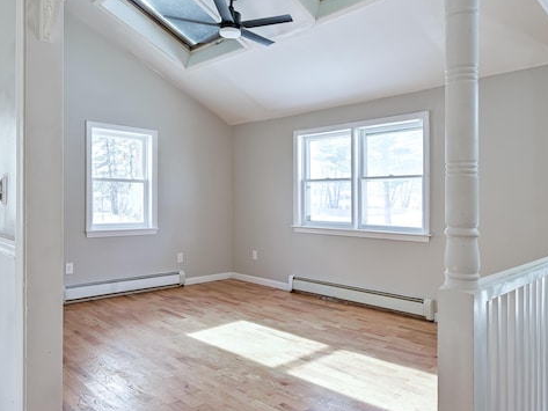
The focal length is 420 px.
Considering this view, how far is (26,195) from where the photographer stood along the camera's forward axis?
1623 millimetres

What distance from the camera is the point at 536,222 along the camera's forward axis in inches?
137

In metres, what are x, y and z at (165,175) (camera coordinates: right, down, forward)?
(-1.47, -0.41, 5.60)

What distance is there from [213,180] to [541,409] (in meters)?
4.93

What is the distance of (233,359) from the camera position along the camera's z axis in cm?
317

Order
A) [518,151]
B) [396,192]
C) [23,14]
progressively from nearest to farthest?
1. [23,14]
2. [518,151]
3. [396,192]

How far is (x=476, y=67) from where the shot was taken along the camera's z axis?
1.36m

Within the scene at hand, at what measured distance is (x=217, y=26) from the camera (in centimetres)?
349

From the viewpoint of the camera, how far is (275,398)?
2551mm

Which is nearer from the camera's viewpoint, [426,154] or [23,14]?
[23,14]

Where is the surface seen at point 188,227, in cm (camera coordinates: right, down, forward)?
(-121, 31, 586)

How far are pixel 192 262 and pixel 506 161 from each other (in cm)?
409

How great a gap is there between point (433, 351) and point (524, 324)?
178 centimetres

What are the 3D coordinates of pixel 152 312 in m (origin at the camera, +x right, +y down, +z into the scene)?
(-1.30, 1.14, 4.47)

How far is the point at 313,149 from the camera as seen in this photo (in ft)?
17.6

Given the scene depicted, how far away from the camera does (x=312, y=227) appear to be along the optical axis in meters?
5.24

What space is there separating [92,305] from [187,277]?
1388 mm

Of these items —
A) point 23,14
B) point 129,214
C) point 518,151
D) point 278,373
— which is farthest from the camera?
point 129,214

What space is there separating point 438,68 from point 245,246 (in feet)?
11.8

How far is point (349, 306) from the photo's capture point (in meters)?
4.70

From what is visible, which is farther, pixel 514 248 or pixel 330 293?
pixel 330 293

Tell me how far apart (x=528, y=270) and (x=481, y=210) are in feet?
7.27

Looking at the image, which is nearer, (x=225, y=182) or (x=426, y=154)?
(x=426, y=154)
